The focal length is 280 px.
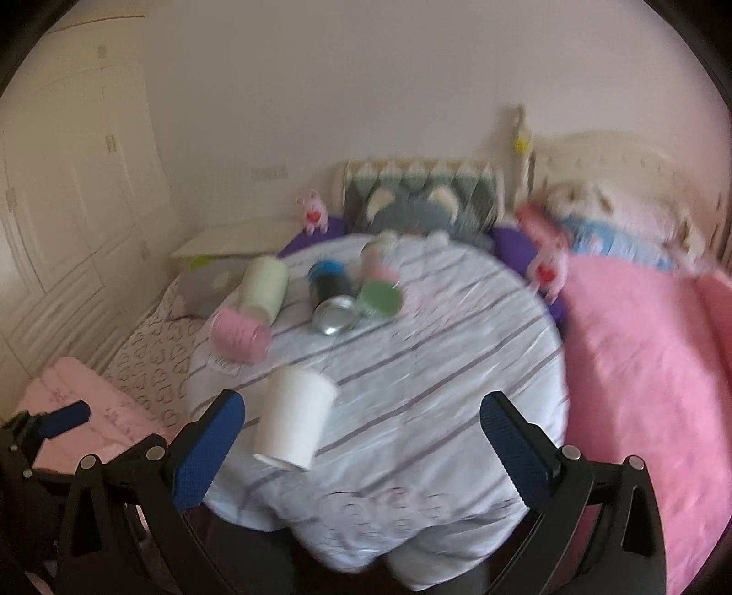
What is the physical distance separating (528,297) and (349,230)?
91.9 centimetres

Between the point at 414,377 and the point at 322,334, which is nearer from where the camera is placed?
the point at 414,377

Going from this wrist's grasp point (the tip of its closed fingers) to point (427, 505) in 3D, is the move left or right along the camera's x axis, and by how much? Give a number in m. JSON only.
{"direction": "right", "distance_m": 0.058}

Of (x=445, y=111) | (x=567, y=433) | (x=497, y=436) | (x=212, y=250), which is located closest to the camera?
(x=497, y=436)

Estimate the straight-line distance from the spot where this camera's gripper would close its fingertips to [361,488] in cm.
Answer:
15.2

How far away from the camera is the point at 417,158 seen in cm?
114.8

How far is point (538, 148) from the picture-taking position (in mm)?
918

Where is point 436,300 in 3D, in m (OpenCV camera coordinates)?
(0.116, -0.020, 0.426)

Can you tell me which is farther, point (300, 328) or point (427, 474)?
point (300, 328)

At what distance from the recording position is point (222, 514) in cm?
31.7

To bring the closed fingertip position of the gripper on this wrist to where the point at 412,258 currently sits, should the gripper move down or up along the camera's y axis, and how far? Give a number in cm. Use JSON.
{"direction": "up", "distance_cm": 14.5}

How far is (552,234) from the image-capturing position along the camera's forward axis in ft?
3.00

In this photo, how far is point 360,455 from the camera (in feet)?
0.81

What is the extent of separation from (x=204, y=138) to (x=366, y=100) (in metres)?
1.04

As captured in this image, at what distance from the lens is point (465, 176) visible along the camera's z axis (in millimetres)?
1027

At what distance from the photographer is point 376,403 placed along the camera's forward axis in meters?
0.29

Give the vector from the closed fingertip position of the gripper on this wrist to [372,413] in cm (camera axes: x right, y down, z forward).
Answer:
(1.1, 6.8, 15.6)

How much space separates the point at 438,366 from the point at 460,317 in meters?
0.10

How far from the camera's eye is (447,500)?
203mm

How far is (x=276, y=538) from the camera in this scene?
343 millimetres

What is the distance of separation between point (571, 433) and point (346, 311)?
564 millimetres

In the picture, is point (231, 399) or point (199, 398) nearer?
point (231, 399)

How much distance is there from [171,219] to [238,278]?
3.911ft

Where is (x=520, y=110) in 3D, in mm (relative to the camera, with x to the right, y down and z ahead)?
(700, -893, 847)

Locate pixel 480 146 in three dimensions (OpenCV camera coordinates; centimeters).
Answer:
(54.8, -76.5, 104.3)

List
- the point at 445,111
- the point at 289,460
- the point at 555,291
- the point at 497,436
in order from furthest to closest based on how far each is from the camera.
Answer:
the point at 445,111 → the point at 555,291 → the point at 289,460 → the point at 497,436

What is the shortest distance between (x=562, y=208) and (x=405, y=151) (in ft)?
2.47
